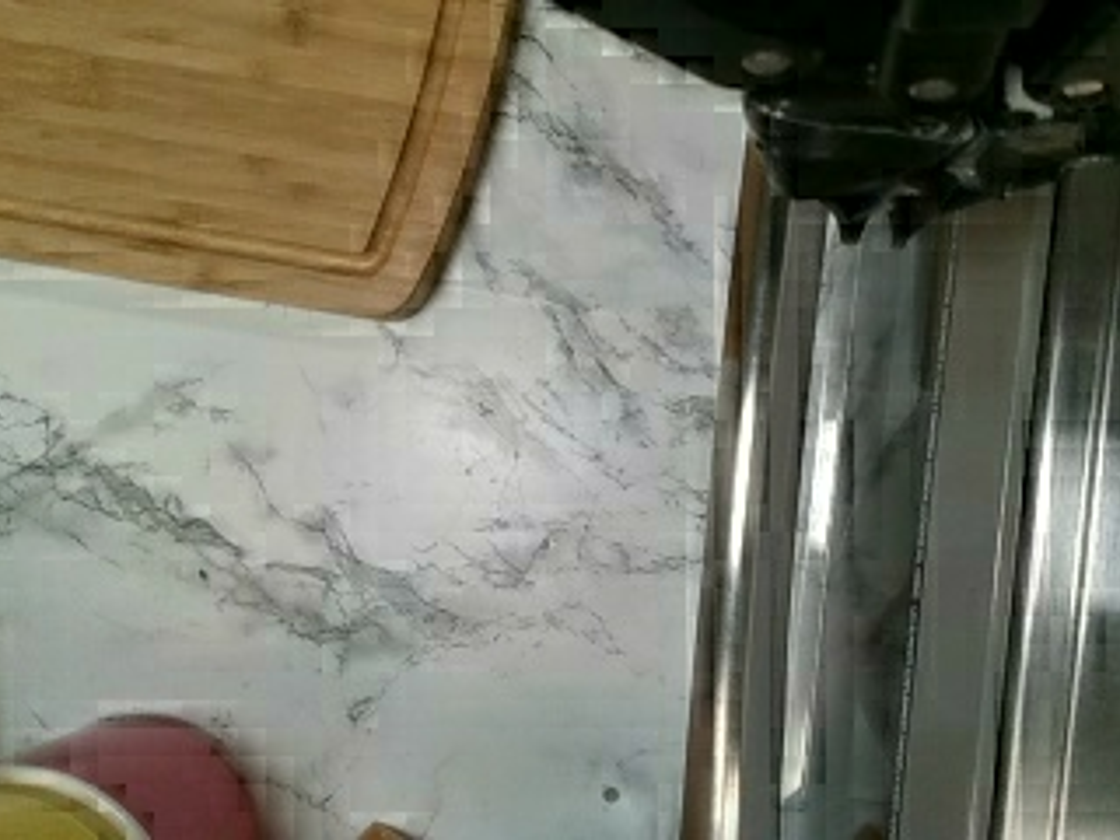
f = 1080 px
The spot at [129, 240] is 16 millimeters above the counter.
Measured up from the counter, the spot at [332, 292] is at 17 millimeters.
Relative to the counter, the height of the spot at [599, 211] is 0 millimeters.
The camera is 429 millimeters above the counter.
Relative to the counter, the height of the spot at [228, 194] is 17 millimeters.
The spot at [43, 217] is 15 millimeters above the counter.
